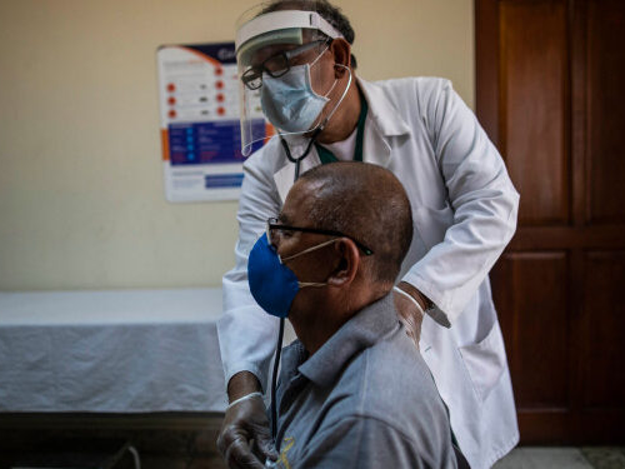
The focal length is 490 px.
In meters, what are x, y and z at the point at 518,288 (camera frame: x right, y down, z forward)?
(0.99, 0.26, 2.33)

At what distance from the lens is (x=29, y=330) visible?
77.3 inches

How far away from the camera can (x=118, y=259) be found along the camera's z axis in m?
2.55

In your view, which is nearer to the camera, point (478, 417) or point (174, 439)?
point (478, 417)

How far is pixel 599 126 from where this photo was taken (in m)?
2.25

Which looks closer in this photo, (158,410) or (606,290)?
(158,410)

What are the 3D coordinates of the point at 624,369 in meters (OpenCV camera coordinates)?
(1.50, 0.65, 2.32)

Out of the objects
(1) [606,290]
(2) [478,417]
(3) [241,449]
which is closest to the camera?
(3) [241,449]

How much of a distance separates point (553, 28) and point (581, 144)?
21.5 inches

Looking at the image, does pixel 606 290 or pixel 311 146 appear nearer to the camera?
pixel 311 146

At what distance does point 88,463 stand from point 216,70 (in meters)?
1.75

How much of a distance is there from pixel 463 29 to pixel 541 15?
36 cm

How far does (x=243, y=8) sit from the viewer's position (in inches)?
92.9

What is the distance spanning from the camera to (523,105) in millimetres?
2264

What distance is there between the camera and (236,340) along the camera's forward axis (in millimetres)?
1137

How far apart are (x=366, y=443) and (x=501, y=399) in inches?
29.6

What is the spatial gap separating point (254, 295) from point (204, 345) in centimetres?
111

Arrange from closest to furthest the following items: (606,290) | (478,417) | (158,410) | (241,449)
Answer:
1. (241,449)
2. (478,417)
3. (158,410)
4. (606,290)

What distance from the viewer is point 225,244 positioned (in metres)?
2.49

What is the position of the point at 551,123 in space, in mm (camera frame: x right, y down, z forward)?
(1119, -519, 2267)

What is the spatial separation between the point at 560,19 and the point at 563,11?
0.11 feet

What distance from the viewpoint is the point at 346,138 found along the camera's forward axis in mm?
1251

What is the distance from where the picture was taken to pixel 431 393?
2.28ft
